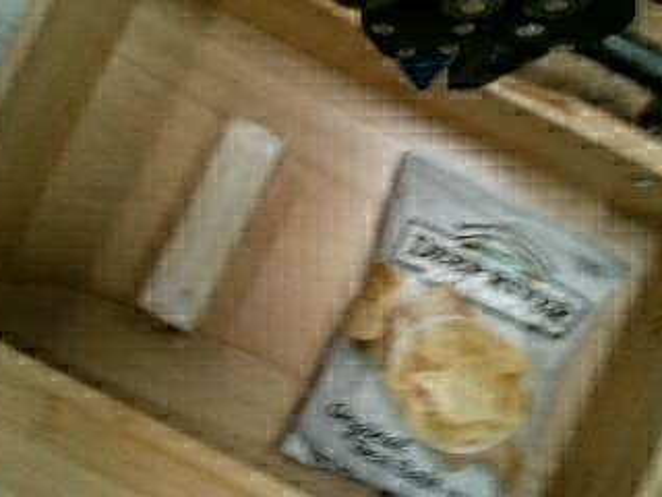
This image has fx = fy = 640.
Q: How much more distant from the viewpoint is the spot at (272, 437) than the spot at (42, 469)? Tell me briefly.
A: About 100 mm.
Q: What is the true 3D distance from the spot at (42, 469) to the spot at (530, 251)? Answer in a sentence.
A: I get 255 mm.
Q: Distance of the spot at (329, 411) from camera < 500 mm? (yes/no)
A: yes
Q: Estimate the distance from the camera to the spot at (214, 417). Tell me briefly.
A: Around 364 mm.
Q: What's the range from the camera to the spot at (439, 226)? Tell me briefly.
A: Depth: 344 mm.
